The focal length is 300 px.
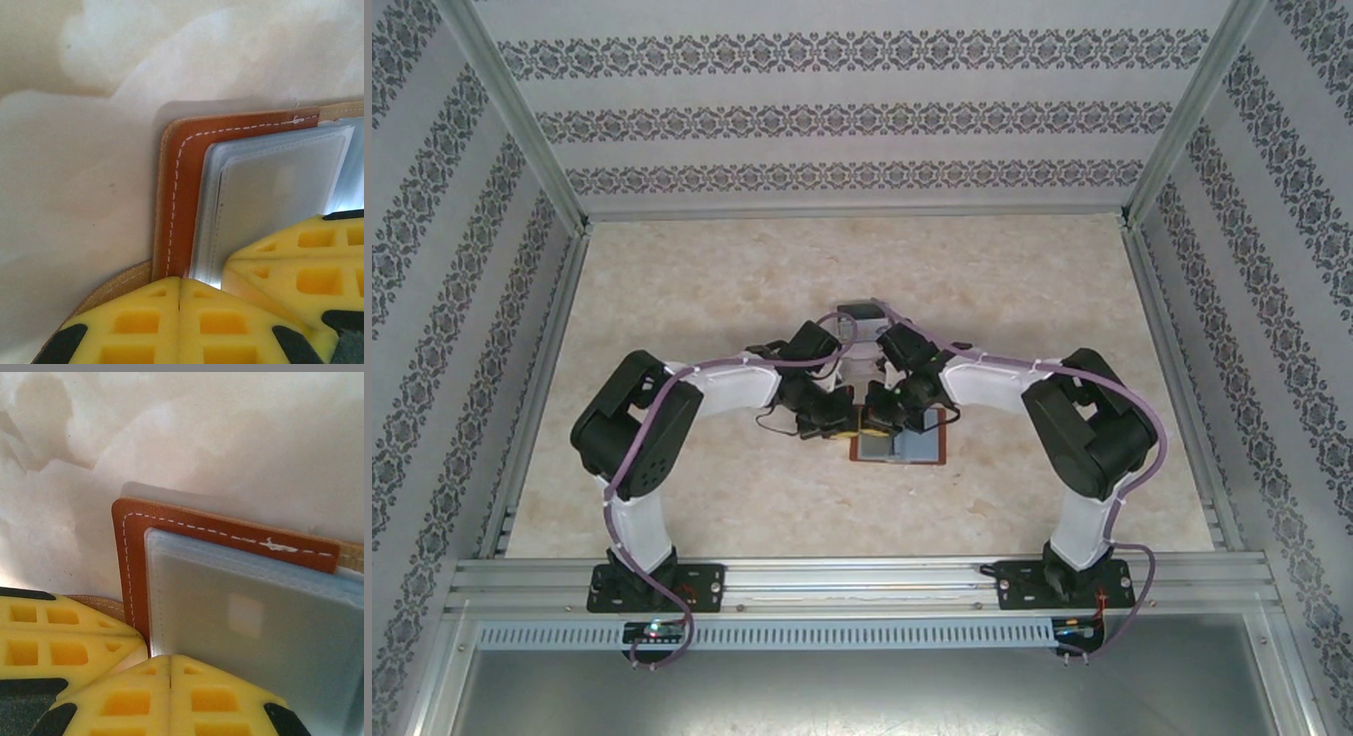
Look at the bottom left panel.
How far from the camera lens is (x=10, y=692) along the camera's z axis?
6.2 centimetres

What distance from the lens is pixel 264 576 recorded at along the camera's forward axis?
6.6cm

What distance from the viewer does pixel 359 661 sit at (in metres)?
0.062

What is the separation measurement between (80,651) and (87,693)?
2.3 cm

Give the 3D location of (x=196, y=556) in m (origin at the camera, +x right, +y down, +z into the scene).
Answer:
(0.004, 0.001, 0.074)

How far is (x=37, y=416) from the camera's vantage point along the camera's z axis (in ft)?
0.295

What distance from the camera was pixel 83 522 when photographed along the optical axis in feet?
0.328

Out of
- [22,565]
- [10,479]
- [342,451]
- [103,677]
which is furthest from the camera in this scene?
[22,565]

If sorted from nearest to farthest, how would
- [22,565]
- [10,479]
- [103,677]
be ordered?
[103,677] < [10,479] < [22,565]

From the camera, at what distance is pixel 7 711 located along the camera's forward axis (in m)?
0.061

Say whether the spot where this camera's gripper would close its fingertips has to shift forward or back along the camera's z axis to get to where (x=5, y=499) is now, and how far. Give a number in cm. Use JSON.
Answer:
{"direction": "forward", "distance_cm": 2.7}

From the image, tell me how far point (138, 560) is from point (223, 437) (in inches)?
1.61

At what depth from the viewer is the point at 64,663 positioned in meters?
0.085

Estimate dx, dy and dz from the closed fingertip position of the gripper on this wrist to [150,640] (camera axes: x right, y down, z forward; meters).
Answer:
(-0.007, -0.008, 0.005)

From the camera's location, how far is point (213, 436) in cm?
6.5

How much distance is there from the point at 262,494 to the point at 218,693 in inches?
1.86

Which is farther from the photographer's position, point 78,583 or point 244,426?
point 78,583

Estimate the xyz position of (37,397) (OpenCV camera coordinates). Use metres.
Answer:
(-0.043, -0.046, 0.086)

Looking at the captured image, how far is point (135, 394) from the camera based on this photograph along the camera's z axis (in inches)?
2.76

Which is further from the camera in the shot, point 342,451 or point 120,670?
point 120,670

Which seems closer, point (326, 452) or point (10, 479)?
point (326, 452)

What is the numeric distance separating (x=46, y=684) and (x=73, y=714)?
1.4 centimetres

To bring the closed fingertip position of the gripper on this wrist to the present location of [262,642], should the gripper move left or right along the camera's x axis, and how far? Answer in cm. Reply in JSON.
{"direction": "right", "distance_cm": 2.3}

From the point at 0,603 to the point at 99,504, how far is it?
4.4cm

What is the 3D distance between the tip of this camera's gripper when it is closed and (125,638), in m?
0.018

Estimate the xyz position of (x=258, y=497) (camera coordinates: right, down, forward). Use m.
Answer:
(0.017, -0.012, 0.066)

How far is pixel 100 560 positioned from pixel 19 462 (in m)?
0.046
